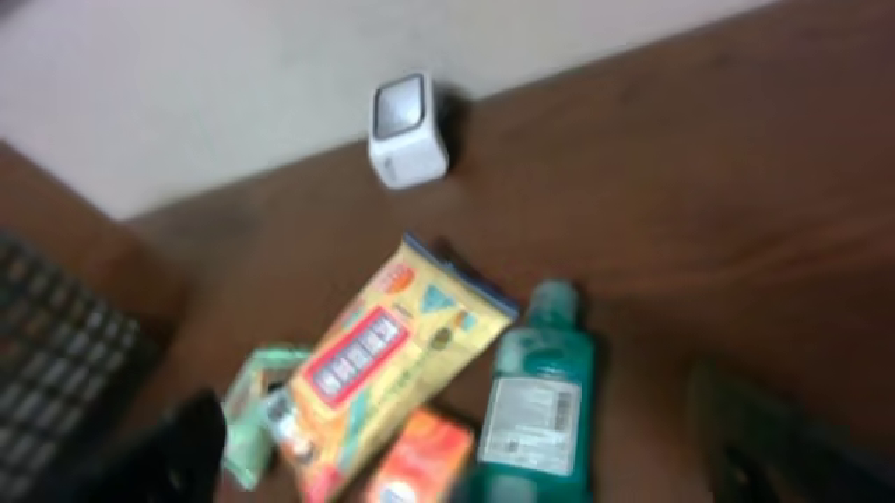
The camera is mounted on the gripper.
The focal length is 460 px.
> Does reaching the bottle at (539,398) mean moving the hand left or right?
Right
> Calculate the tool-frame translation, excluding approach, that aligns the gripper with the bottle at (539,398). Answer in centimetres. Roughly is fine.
Right by 6 centimeters, down by 14 centimeters
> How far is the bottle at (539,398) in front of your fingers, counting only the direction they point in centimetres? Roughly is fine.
About 15 centimeters
